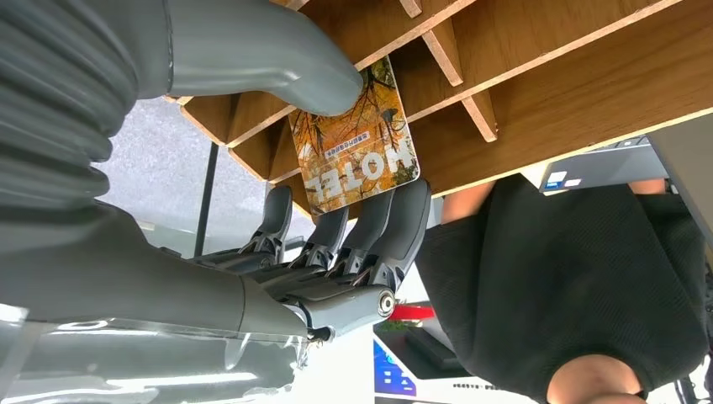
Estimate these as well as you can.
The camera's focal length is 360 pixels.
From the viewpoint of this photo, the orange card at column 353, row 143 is 5.1in away.
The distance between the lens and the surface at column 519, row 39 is 4.1in.
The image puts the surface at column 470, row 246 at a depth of 27.1in.
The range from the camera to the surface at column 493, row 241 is 26.1in.
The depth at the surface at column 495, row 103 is 5.3in.
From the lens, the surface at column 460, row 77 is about 4.3in away.
